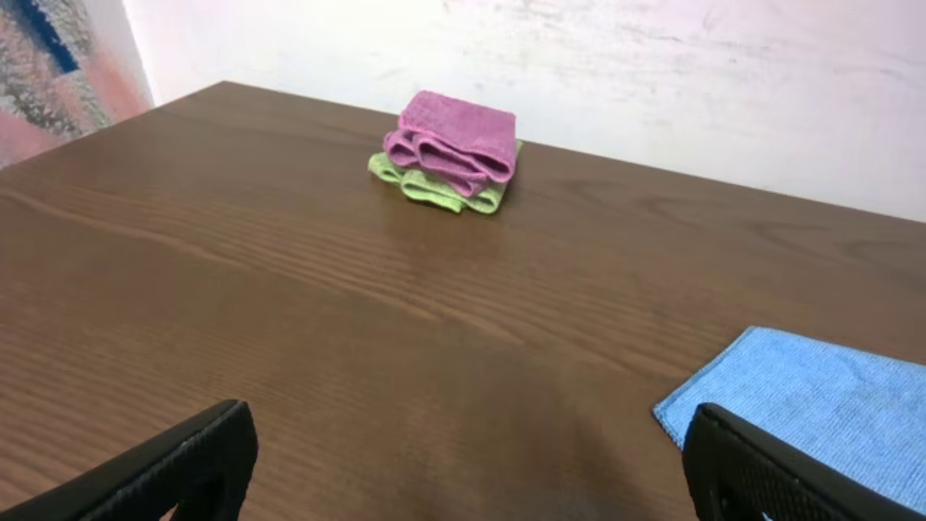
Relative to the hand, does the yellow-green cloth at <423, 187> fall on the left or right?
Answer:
left
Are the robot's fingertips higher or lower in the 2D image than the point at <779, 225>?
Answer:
lower
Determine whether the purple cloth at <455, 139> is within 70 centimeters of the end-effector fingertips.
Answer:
yep
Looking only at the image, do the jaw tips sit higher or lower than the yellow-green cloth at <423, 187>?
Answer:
lower
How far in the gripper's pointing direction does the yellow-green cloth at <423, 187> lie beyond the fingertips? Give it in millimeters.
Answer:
356 millimeters
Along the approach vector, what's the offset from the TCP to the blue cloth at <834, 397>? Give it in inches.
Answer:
6.7 inches
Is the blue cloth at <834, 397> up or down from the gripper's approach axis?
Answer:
down
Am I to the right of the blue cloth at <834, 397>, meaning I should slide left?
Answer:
nope
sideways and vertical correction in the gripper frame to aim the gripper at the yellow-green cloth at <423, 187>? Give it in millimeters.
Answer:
left by 41 millimeters, then down by 60 millimeters
